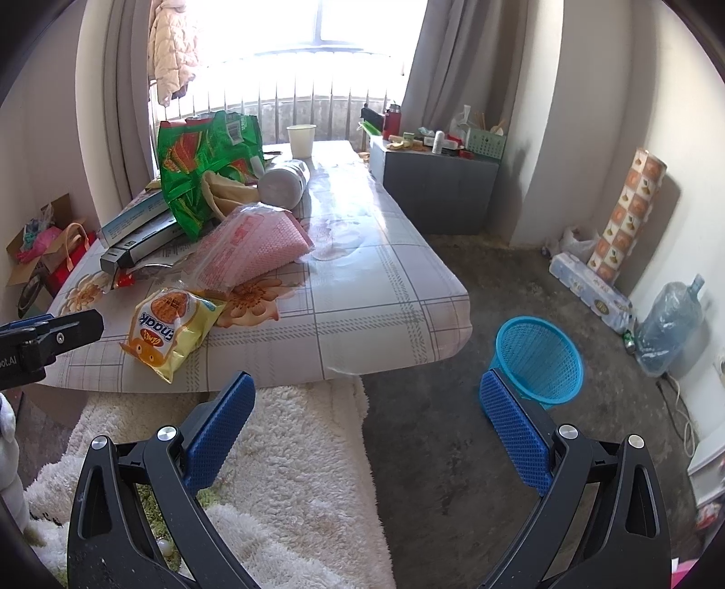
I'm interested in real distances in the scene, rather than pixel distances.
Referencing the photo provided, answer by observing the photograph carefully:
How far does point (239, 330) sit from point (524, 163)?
1390mm

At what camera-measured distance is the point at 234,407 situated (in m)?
0.088

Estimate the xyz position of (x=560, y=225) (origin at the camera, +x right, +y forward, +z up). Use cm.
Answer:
(105.3, 125.4, 40.1)

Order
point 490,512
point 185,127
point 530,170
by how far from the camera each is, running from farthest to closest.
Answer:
point 530,170, point 490,512, point 185,127

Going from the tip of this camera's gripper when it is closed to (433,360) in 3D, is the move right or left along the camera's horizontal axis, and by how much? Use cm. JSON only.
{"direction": "right", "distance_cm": 5.6}

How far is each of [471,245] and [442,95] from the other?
792 millimetres

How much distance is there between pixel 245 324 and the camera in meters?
0.231

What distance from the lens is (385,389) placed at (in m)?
0.710

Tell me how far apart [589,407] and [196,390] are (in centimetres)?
103.1

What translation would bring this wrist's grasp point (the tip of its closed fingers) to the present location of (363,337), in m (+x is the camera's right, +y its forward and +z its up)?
(-0.007, 0.110, 0.002)

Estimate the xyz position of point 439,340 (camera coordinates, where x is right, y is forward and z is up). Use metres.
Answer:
(0.064, 0.252, -0.039)

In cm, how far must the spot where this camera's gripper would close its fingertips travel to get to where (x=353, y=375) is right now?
9.8

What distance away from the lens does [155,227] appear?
28.0 cm

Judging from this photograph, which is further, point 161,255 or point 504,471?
point 504,471

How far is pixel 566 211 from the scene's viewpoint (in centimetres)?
119.5

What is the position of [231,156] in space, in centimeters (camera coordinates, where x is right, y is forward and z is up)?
(-21.9, 35.9, 22.2)

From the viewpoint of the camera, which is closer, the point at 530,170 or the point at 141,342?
the point at 141,342

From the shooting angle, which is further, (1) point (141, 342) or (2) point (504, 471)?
(2) point (504, 471)

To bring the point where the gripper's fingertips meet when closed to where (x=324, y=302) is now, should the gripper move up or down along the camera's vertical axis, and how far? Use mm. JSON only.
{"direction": "up", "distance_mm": 32}

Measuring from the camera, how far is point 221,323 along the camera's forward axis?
0.227 m

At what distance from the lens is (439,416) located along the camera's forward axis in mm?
660

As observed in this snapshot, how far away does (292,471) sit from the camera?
0.163 meters

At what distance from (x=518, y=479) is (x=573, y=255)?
1.151m

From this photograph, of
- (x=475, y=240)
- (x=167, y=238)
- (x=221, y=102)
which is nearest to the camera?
(x=167, y=238)

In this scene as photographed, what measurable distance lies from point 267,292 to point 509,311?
0.947m

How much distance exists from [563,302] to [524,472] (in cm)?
127.2

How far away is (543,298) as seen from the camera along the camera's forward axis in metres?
1.043
